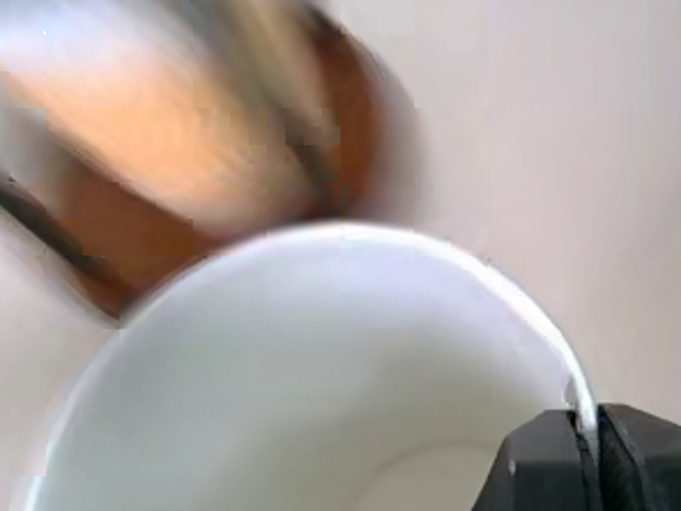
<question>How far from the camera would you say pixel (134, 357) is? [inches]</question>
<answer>4.8 inches.</answer>
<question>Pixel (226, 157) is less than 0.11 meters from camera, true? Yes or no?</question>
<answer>No.</answer>
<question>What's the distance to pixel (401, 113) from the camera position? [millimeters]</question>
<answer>267 millimeters.</answer>
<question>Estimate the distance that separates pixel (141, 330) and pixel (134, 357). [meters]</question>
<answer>0.004 meters.</answer>
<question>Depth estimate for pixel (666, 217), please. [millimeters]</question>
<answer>237 millimeters.</answer>
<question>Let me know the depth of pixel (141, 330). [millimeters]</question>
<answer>122 millimeters.</answer>
